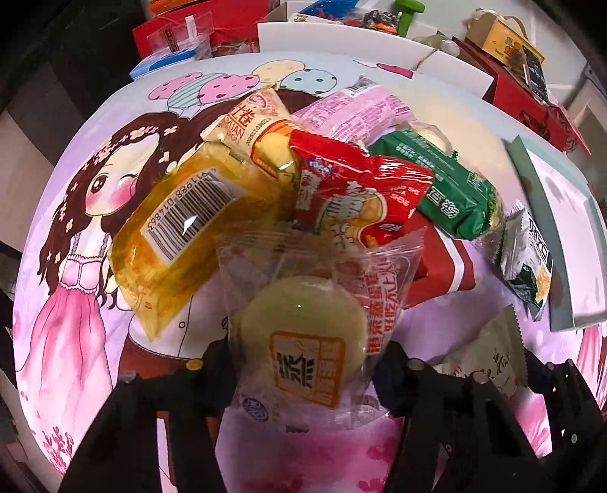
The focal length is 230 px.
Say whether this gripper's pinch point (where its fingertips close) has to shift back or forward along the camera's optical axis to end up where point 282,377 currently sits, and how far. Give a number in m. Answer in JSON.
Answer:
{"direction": "back", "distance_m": 0.053}

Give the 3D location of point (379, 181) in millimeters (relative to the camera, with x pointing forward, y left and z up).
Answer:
(94, -34, 35)

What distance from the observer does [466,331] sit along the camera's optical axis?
120 millimetres

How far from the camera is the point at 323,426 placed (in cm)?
8.5

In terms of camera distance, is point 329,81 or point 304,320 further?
point 329,81

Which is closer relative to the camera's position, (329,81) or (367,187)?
(367,187)

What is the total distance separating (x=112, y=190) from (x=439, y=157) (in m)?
0.241

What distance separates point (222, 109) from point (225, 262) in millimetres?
170

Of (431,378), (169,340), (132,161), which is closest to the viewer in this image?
(431,378)

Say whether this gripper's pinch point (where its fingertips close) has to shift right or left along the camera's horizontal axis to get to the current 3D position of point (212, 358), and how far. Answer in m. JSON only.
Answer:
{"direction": "left", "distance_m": 0.035}

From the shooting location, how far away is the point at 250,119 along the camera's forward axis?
11.2 centimetres

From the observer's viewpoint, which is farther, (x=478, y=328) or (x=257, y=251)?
(x=478, y=328)

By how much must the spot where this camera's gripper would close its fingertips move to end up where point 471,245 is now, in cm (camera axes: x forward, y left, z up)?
(0.7, -12.4, 4.6)

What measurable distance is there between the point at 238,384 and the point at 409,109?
0.221 metres

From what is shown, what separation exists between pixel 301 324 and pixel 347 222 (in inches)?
1.73

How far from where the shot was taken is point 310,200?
9.0cm

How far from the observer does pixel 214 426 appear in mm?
102

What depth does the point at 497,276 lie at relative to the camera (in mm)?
131

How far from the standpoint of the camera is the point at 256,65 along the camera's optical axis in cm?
20.3

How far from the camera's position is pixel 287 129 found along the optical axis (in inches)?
4.32

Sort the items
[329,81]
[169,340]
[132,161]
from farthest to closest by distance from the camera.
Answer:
[329,81] > [132,161] > [169,340]

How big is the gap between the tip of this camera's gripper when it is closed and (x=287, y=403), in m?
0.055

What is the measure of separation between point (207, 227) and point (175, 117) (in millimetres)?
163

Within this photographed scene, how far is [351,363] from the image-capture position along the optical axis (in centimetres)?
7.2

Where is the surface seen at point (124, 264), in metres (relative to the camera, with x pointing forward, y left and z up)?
(0.092, 0.089, -0.001)

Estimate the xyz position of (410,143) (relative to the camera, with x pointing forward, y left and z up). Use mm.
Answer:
(105, -58, 63)

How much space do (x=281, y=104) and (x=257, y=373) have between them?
15.4 centimetres
